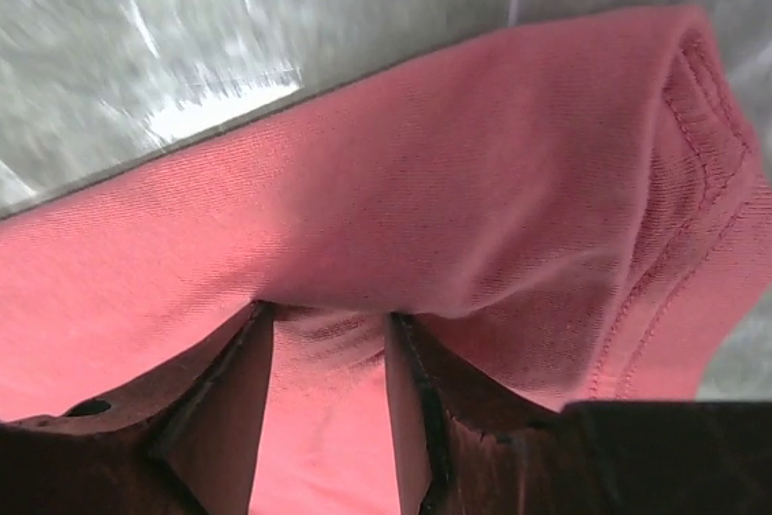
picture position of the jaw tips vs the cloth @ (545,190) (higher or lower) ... Lower.
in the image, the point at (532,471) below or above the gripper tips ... Below.
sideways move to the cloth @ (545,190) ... 5 cm right.
